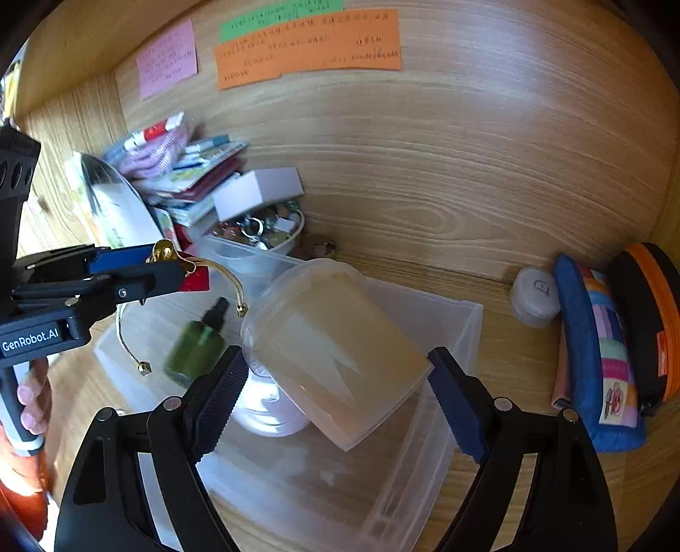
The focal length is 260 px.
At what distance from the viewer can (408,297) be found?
168 millimetres

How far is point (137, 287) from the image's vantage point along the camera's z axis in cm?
10.1

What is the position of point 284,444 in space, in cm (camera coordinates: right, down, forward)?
(-3.8, 12.0, 16.6)

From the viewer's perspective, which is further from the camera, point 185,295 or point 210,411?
point 185,295

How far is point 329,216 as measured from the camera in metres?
0.300

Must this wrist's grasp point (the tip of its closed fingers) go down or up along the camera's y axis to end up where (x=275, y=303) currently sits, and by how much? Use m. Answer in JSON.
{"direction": "up", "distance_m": 0.029}

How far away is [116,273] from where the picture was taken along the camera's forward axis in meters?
0.096

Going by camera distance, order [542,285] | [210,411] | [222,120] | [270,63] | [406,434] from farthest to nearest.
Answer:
[222,120] > [542,285] > [270,63] > [406,434] > [210,411]

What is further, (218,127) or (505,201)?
(218,127)

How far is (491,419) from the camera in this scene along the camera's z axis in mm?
61

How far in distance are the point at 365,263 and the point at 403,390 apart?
0.760 ft

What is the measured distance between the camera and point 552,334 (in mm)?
203

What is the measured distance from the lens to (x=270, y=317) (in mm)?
95

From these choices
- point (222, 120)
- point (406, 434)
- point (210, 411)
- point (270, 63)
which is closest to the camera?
point (210, 411)

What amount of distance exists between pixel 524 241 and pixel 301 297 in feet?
0.819

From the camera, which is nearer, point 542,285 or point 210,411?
point 210,411

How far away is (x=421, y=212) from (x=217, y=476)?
0.303 meters

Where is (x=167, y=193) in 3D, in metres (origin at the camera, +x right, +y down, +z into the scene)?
(-0.166, -0.088, 0.211)

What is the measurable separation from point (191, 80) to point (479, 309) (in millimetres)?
392

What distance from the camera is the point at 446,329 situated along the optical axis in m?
0.172

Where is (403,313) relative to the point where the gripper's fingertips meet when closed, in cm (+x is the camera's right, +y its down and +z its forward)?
(4.7, -1.5, 5.2)

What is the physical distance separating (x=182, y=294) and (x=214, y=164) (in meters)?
0.163

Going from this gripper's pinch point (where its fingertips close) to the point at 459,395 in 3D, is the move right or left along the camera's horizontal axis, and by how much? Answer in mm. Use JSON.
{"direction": "right", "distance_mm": 40}

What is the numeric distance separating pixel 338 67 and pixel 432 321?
9.09 inches

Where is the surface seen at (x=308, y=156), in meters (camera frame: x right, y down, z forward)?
(-0.029, -0.135, 0.258)

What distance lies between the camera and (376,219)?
0.918ft

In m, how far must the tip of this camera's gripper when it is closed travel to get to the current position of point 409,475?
0.108
